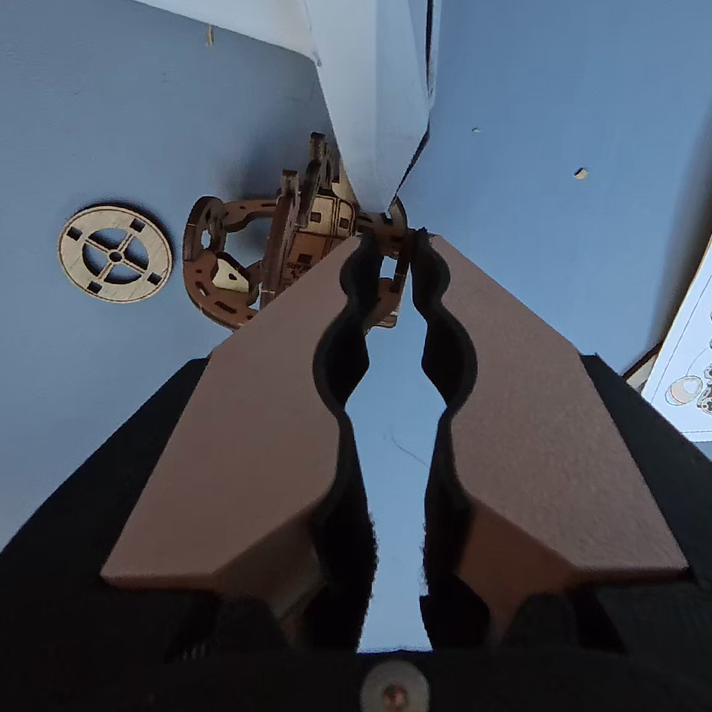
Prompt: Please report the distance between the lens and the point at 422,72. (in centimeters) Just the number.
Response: 9.9

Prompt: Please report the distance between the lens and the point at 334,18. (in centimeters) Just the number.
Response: 8.4

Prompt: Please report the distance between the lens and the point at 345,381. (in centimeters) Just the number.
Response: 10.4

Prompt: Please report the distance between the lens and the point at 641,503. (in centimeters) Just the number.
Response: 7.1

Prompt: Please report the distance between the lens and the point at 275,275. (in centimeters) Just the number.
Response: 14.1

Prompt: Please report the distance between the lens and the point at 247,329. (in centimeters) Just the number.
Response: 10.3

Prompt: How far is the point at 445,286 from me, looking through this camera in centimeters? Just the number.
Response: 11.0

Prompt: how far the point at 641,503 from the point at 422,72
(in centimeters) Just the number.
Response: 7.8

